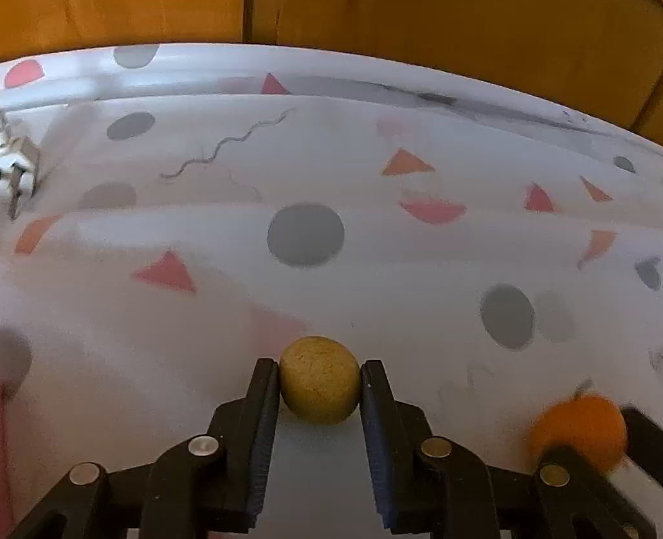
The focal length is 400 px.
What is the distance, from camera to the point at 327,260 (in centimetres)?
16.1

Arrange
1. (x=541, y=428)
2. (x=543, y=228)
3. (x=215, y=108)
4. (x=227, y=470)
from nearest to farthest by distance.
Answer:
(x=227, y=470) < (x=541, y=428) < (x=543, y=228) < (x=215, y=108)

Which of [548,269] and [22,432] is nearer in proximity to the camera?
[22,432]

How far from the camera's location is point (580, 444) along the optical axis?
0.353 ft

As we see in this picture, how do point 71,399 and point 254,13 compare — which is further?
point 254,13

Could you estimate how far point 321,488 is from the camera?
0.374ft

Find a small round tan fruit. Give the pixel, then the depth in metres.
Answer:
(319,388), 0.109 metres

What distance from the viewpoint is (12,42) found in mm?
194

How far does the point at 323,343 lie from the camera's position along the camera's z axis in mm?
117

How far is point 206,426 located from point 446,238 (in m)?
0.123

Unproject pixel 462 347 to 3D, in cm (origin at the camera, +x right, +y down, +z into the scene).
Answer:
(5.5, 3.3, 15.7)

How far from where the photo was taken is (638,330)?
0.182 metres

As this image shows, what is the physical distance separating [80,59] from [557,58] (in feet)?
1.191

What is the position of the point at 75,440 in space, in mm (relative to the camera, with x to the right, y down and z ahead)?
(-85, 58, 103)

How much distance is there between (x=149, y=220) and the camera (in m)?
0.151

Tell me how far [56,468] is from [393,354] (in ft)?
0.430

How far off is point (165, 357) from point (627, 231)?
9.97 inches

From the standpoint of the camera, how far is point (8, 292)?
11.9cm
